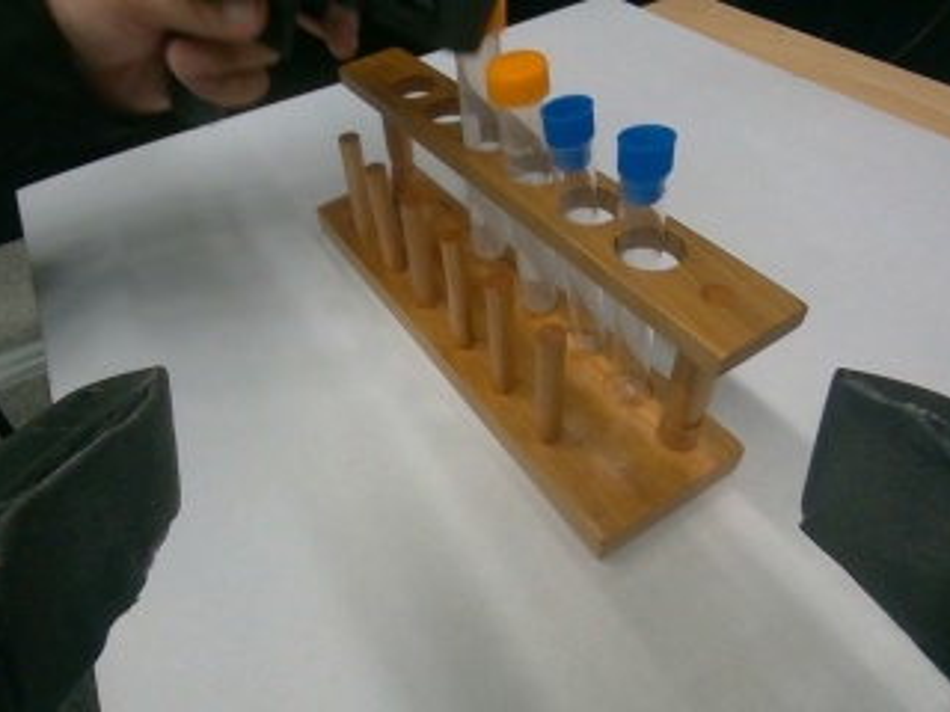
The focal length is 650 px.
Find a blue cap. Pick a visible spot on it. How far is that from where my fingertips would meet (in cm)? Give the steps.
Where the fingertips would meet: pixel (474, 393), depth ≈ 11.2 cm
Blue cap: pixel (645, 140), depth ≈ 18.4 cm
Ahead = object depth − fingertip depth = 18.4 − 11.2 = 7.2 cm
Right of the fingertips ≈ 5.5 cm
Down from the fingertips ≈ -6.8 cm
Straight-line distance = √(ahead² + right² + down²) = √(7.2² + 5.5² + (-6.8)²) = 11.3 cm
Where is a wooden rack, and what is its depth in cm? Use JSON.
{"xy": [618, 458], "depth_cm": 23.6}
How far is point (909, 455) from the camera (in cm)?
7.0
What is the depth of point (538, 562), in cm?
22.9
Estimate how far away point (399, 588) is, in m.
0.23
